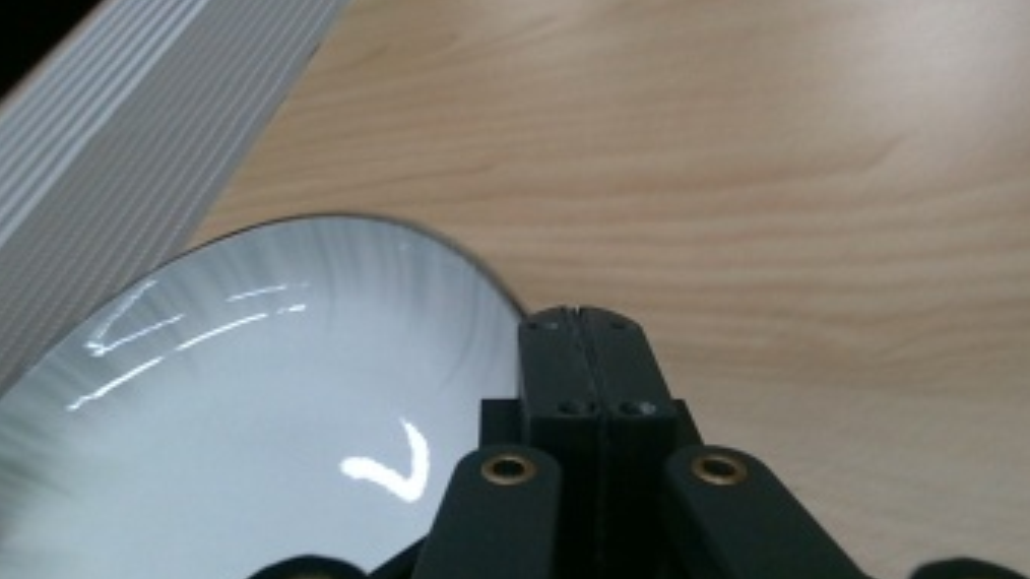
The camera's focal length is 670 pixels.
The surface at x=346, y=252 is 4 centimetres above the tabletop.
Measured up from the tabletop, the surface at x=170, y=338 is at 4 centimetres.
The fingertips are 6 centimetres off the tabletop.
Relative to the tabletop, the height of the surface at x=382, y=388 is 2 centimetres.
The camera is 15 centimetres above the tabletop.
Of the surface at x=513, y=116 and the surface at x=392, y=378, the surface at x=513, y=116 is lower.
